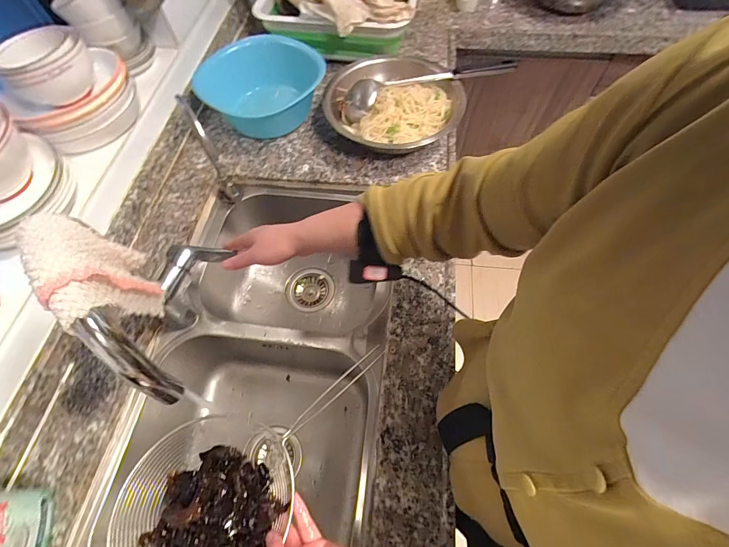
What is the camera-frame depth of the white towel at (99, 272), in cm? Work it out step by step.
Edges: (30, 283), (159, 283)
True size parallel to the image plane ≈ 11.3 cm
Size in pixels = 159 - 30 = 129 px
Focal length ≈ 350 px
Depth = focal length × true size / size in pixels = 350 × 11.3 / 129 = 30.7 cm
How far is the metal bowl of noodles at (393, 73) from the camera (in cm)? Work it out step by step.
Edges: (321, 105), (466, 105)
True size parallel to the image plane ≈ 30.2 cm
Size in pixels = 466 - 321 = 145 px
Depth = focal length × true size / size in pixels = 350 × 30.2 / 145 = 72.9 cm
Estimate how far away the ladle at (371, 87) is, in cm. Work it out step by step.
Edges: (345, 107), (507, 60)
True size parallel to the image plane ≈ 34.4 cm
Size in pixels = √((507 - 345)² + (107 - 60)²) = 169 px
Depth = focal length × true size / size in pixels = 350 × 34.4 / 169 = 71.2 cm
